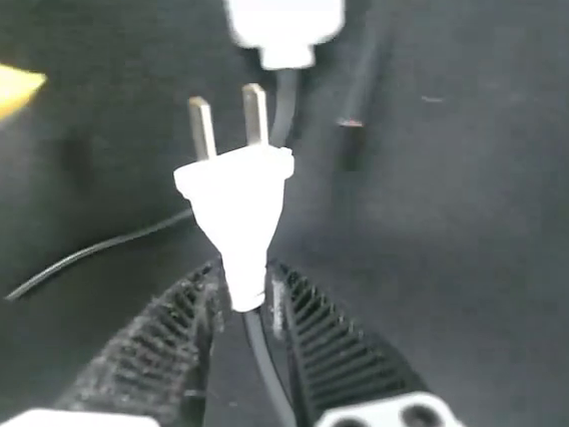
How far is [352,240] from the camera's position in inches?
6.40

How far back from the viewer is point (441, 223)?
0.16 metres

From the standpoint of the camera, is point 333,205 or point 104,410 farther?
point 333,205

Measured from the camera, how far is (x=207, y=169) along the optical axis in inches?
4.50

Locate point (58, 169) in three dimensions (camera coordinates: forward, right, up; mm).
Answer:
(155, -77, 15)

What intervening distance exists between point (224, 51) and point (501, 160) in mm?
101

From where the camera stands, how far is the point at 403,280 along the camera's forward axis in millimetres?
166

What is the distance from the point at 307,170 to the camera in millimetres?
157

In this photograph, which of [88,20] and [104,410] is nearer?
[104,410]

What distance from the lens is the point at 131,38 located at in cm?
14.8

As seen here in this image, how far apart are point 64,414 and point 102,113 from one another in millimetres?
106

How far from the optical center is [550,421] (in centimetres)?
17.8

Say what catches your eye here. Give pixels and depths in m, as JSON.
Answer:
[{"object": "white two-prong plug", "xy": [235, 204], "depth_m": 0.114}, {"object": "white outlet socket", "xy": [283, 14], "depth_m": 0.130}]

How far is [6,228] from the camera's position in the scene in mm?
158

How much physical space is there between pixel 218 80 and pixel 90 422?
0.11 meters

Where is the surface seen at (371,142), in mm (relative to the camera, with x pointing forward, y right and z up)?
(156, 30, 24)

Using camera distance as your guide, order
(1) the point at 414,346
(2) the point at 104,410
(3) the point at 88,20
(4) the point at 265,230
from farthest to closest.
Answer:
(1) the point at 414,346, (3) the point at 88,20, (4) the point at 265,230, (2) the point at 104,410

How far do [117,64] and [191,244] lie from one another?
6.5cm
